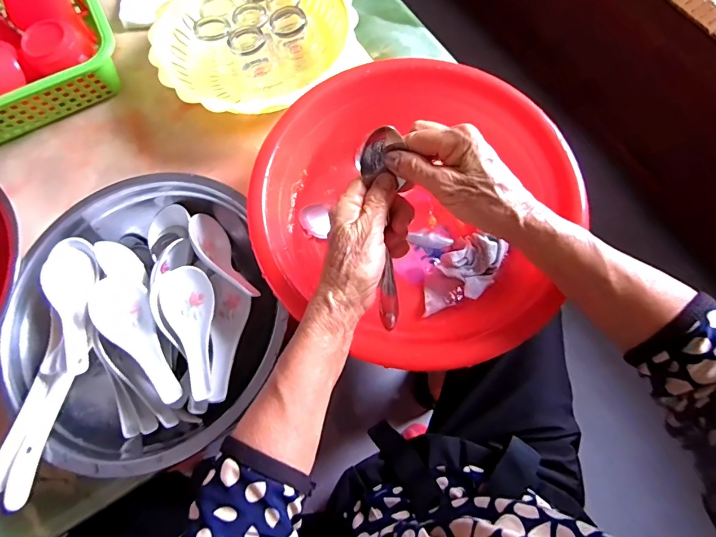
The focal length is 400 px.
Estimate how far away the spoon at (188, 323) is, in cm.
36.6
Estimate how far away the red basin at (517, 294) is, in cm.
41.2
